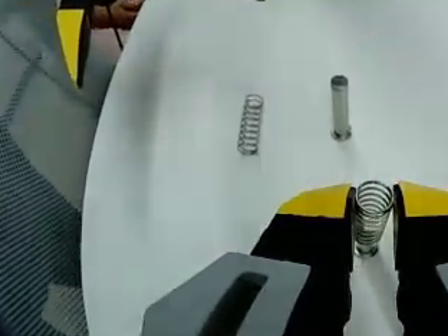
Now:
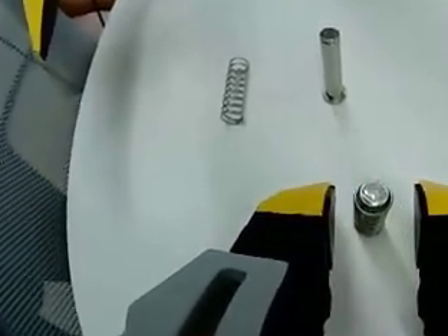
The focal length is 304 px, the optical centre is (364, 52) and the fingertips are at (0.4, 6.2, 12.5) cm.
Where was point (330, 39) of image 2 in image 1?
[340, 86]
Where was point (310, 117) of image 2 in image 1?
[319, 151]
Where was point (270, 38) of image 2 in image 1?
[283, 77]
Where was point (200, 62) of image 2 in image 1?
[217, 95]
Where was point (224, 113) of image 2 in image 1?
[240, 144]
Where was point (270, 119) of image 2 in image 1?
[282, 152]
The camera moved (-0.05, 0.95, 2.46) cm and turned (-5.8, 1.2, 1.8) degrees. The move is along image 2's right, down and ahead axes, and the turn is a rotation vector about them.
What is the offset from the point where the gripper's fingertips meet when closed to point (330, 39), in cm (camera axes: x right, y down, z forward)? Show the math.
In image 1: (340, 86)
Lens distortion: small
Without the rotation = (340, 86) rotated by (5.8, -1.2, -1.8) degrees = (334, 56)
Parallax in y = 56 - 39 = 17 px
Pixels from centre = 56 - 52 = 4 px
Depth = (focal length * move down - pixels from centre * move ahead) / parallax = (304 * 0.95 - 4 * 2.46) / 17 = (288.8 - 9.84) / 17 = 278.96 / 17 = 16.4 cm
Right of the camera = (x - centre x) * depth / focal length = (330 - 364) * 16.4 / 304 = -1.8 cm
Down from the camera = (y - centre y) * depth / focal length = (39 - 52) * 16.4 / 304 = -0.7 cm
Offset = (right, down, depth) - fingertips = (-1.8, -0.7, 16.4) - (0.4, 6.2, 12.5) = (-2.2, -6.9, 3.9) cm
Between the fingers? no
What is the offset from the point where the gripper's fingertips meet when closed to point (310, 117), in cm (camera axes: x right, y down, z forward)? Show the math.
In image 1: (319, 151)
Lens distortion: small
Without the rotation = (319, 151) rotated by (5.8, -1.2, -1.8) degrees = (316, 120)
Parallax in x = 316 - 310 = 6 px, too small to triangulate
Depth by eye ≈ 19.7 cm
Right of the camera = (x - centre x) * depth / focal length = (310 - 364) * 19.7 / 304 = -3.5 cm
Down from the camera = (y - centre y) * depth / focal length = (117 - 52) * 19.7 / 304 = 4.2 cm
Offset = (right, down, depth) - fingertips = (-3.5, 4.2, 19.7) - (0.4, 6.2, 12.5) = (-3.9, -2.0, 7.2) cm
Between the fingers? no
